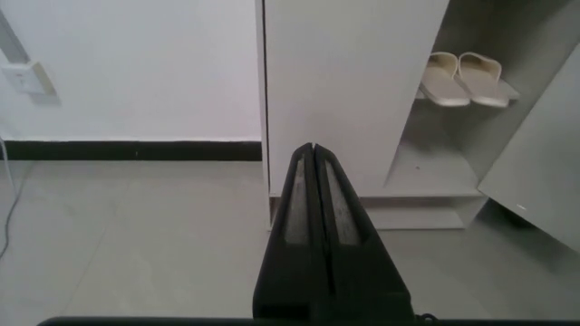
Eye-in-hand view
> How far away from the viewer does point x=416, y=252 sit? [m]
0.704 metres
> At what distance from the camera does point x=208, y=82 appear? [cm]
73.3 centimetres
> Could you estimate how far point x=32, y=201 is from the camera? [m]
0.783 metres
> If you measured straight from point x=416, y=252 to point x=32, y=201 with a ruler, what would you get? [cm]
98.6 centimetres
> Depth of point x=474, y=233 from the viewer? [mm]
747 millimetres
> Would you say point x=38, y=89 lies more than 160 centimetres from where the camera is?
no
